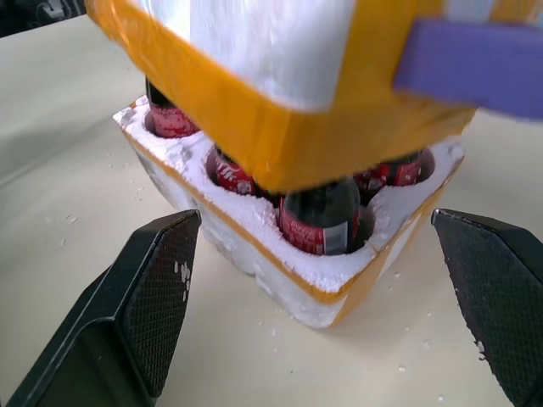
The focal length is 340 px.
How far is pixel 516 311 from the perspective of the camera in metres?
0.067

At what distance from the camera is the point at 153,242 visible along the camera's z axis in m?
0.074

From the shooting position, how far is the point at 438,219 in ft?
0.323

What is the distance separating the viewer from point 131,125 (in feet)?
0.935

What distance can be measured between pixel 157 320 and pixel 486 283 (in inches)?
2.93

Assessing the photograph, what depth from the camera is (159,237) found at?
0.076 m

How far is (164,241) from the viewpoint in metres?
0.076

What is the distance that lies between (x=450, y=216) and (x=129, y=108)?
0.279 metres

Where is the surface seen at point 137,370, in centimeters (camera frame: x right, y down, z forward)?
(-2.5, 3.2, 6.3)

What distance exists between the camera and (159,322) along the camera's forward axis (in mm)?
70

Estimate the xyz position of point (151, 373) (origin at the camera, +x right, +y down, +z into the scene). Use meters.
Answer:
(-0.023, 0.034, 0.067)

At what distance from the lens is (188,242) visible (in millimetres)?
92

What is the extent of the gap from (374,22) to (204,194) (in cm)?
16.8

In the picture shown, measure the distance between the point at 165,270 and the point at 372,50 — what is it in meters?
0.075

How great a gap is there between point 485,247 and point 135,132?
0.873 ft

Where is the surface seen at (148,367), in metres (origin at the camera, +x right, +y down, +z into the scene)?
(-0.024, 0.033, 0.065)

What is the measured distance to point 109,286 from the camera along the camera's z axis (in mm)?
62

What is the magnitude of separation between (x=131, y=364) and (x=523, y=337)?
0.076 meters
